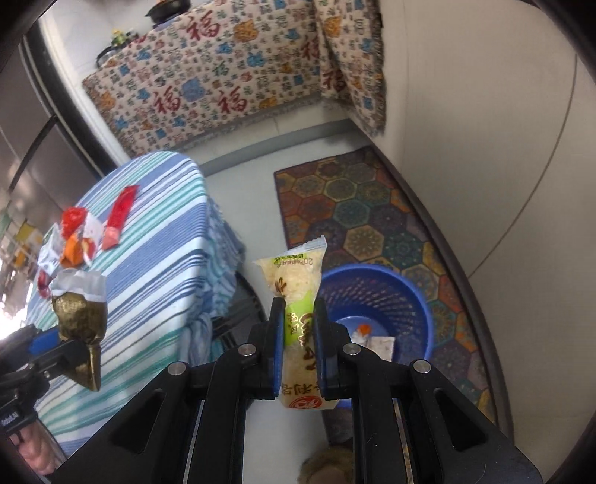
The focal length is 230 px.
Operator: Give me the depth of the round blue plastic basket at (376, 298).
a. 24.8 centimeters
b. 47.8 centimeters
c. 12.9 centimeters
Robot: b. 47.8 centimeters
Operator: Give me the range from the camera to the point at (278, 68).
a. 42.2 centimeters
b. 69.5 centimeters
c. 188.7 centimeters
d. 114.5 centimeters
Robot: b. 69.5 centimeters
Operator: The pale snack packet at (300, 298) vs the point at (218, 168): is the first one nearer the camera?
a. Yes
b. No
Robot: a. Yes
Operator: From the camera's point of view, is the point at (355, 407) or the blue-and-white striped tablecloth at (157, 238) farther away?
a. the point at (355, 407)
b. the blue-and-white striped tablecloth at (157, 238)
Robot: b. the blue-and-white striped tablecloth at (157, 238)
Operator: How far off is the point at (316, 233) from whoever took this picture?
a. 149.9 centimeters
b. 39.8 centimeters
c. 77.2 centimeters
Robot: c. 77.2 centimeters
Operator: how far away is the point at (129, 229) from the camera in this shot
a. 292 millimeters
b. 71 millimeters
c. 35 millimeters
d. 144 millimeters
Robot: a. 292 millimeters
